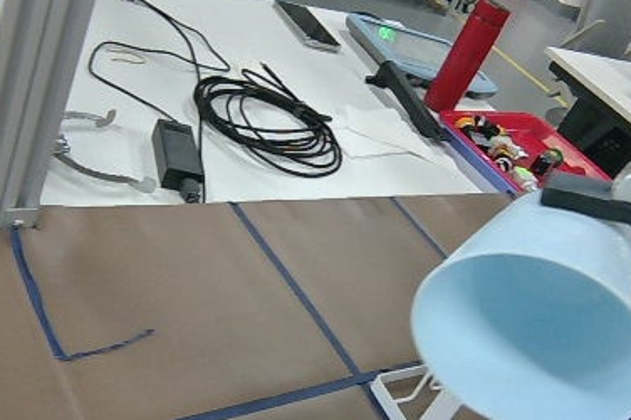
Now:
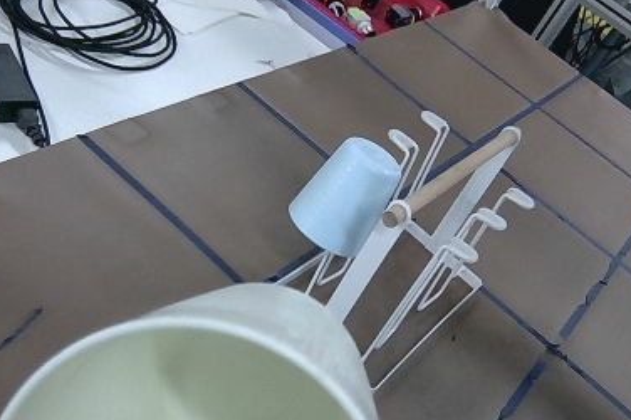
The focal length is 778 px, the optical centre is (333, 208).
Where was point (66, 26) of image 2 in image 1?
[245, 125]
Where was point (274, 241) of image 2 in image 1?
[393, 337]
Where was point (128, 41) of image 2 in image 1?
[298, 149]
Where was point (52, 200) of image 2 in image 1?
[190, 245]
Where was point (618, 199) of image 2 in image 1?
out of view
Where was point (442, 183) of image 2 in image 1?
hidden
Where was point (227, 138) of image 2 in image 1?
[368, 237]
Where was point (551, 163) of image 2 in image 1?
out of view
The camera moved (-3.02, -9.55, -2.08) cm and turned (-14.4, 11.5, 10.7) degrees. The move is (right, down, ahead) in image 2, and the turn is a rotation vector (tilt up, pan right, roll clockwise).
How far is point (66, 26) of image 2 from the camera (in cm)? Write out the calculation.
Match in image 1: (245, 125)
Lens distortion: small
Corrected for the turn = (245, 125) rotated by (14.4, -11.5, -10.7) degrees = (35, -55)
Shift in y = -55 - 26 = -81 px
Pixels from centre = -55 - 208 = -263 px
Depth = (focal length * move down - pixels from centre * move ahead) / shift = (778 * (-9.55) - (-263) * (-2.08)) / (-81) = (-7429.9 - 547.04) / (-81) = -7976.94 / (-81) = 98.5 cm
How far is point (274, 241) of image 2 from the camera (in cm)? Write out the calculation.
Match in image 1: (393, 337)
Lens distortion: small
Corrected for the turn = (393, 337) rotated by (14.4, -11.5, -10.7) degrees = (241, 142)
Shift in y = 142 - 241 = -99 px
Pixels from centre = 142 - 208 = -66 px
Depth = (focal length * move down - pixels from centre * move ahead) / shift = (778 * (-9.55) - (-66) * (-2.08)) / (-99) = (-7429.9 - 137.28) / (-99) = -7567.18 / (-99) = 76.4 cm
